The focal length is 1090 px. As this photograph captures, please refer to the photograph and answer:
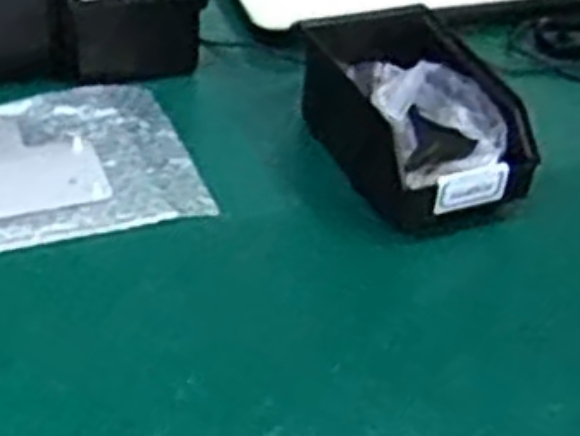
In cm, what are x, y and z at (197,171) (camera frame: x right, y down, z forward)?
(-6.5, -3.2, 75.6)

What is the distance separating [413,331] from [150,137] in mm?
252

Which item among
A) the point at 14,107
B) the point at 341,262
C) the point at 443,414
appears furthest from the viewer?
the point at 14,107

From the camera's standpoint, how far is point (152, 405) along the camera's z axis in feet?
1.944

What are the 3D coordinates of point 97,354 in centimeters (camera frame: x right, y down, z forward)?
(-10.8, 7.6, 61.5)

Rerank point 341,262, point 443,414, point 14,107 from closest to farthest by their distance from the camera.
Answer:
point 443,414, point 341,262, point 14,107

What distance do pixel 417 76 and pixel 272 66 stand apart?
145 mm

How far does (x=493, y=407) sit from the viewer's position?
0.609 m

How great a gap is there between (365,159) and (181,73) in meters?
0.197

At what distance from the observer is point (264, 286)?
66.3cm

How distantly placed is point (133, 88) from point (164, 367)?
27.4 centimetres

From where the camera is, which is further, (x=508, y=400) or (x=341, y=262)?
(x=341, y=262)

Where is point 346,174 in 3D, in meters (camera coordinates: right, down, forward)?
(0.039, -0.030, 0.753)

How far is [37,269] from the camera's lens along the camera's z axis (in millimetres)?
663

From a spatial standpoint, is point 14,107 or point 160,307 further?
point 14,107

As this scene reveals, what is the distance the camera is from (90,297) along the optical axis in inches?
25.49

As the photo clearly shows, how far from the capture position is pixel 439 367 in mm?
626

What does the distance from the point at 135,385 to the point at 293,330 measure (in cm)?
9.9

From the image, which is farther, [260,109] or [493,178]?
[260,109]

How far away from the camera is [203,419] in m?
0.588

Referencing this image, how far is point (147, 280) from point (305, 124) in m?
0.192

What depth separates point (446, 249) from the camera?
2.298 feet

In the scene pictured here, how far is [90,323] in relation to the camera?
0.632m
